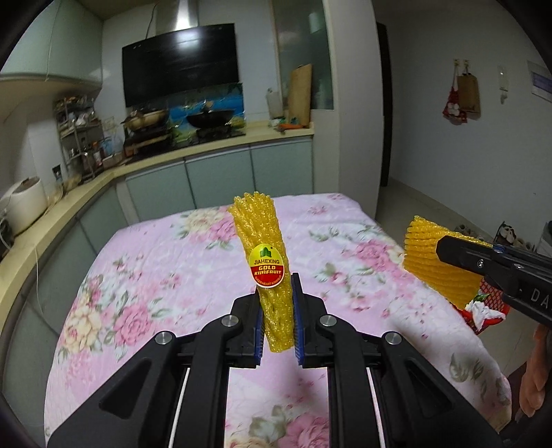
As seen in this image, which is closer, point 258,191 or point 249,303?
point 249,303

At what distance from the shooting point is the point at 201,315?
0.27 meters

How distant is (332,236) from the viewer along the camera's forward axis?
396 mm

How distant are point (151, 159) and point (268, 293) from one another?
1140mm

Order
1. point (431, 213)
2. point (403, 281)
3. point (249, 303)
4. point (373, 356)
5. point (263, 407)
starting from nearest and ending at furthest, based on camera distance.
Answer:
point (373, 356) < point (249, 303) < point (263, 407) < point (403, 281) < point (431, 213)

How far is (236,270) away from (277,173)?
0.96 meters

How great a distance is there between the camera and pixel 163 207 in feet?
3.55

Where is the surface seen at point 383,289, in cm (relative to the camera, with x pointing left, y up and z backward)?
(-15.8, -8.8, -27.4)

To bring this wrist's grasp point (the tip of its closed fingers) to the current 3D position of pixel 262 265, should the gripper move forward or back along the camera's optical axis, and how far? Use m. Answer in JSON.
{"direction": "back", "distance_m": 0.040}

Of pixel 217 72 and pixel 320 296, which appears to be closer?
pixel 320 296

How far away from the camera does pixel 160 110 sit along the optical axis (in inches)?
39.75

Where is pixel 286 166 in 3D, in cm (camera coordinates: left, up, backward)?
(-6.4, 36.5, -121.6)

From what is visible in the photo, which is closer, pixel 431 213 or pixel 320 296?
pixel 320 296

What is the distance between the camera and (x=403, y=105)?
66.39 inches

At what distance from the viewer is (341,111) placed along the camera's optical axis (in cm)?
86.7

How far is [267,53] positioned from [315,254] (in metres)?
1.68

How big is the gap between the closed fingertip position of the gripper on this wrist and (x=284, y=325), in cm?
4.6

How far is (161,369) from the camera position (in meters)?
0.05

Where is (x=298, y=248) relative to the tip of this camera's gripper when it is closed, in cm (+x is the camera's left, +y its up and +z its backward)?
(-4.2, 0.1, -24.6)

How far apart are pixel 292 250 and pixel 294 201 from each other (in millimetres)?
187

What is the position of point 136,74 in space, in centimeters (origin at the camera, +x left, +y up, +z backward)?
(95.2, 106.5, -92.8)

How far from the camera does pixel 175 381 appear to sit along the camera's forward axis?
0.178ft

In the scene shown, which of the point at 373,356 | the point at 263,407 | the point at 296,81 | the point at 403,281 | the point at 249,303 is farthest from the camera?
the point at 296,81

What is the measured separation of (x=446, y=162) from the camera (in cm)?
146.0

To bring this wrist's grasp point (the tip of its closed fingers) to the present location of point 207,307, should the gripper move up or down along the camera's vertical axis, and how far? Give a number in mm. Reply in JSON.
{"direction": "down", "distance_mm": 77}

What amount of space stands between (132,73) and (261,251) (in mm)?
1671

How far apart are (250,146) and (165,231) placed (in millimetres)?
802
